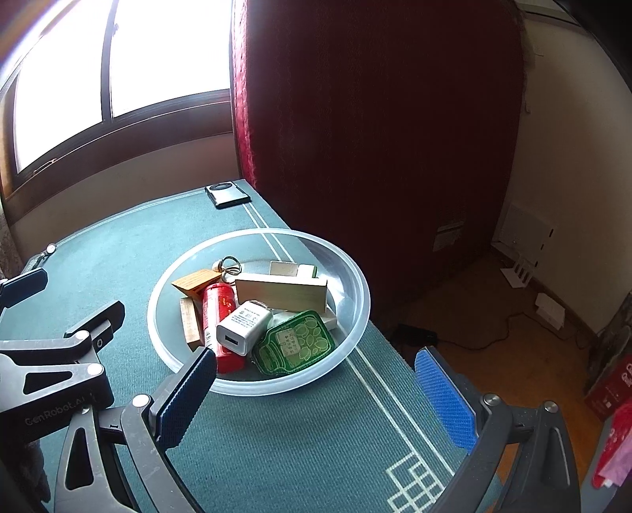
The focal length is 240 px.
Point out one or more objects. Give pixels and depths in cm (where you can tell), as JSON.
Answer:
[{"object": "green tin", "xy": [294, 343], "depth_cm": 19.2}, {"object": "white charger", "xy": [241, 326], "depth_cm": 17.8}, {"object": "orange block", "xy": [194, 281], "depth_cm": 23.6}, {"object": "red can", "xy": [219, 316]}, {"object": "pale wooden block", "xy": [283, 292], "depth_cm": 22.5}]

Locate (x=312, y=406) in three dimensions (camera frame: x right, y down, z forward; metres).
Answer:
(-0.004, 0.104, 0.178)

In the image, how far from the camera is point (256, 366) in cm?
18.3

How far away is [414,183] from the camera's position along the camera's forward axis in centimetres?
78.6

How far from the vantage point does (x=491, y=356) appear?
36.20 inches

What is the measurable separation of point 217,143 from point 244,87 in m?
0.27

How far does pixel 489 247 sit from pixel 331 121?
65.56 inches

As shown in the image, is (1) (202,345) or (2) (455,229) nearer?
(1) (202,345)

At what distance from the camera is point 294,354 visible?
18.9 cm

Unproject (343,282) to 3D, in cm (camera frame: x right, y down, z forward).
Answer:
(2.8, 0.5, 27.3)

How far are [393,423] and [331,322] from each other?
11.0 cm

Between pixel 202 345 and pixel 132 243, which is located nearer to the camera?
pixel 202 345

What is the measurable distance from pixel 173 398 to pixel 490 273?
185.5 centimetres

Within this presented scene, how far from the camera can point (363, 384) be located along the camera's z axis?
195 mm

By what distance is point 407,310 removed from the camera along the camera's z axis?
1138mm

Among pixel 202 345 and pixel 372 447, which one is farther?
pixel 202 345

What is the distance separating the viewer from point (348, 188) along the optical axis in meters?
0.67

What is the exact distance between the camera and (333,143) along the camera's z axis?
568mm
